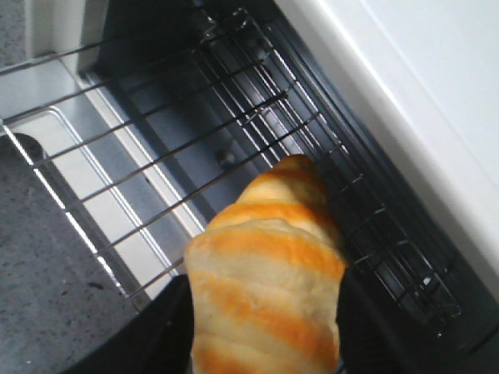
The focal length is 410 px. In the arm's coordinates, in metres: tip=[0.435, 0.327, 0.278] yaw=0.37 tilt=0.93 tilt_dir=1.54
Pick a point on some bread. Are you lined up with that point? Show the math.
Bread: pixel (265, 264)
Going straight down, the gripper lands at: (208, 330)
Offset right in the image ≈ 0.017 m
Offset up in the image ≈ 0.024 m
Image right, in the arm's axes = (cos(yaw), sin(yaw)) = (cos(0.37), sin(0.37)) = (0.932, 0.362)
Image up, in the arm's axes = (-sin(yaw), cos(yaw)) = (-0.362, 0.932)
Move = offset right × image right + offset up × image up = 0.017 × (0.932, 0.362) + 0.024 × (-0.362, 0.932) = (0.007, 0.029) m
New position = tip + move = (0.435, 0.327) + (0.007, 0.029) = (0.442, 0.356) m
Length of the move = √(0.007² + 0.029²) = 0.030 m
Lined up (within 0.02 m)? 0.030 ≥ 0.02, so no
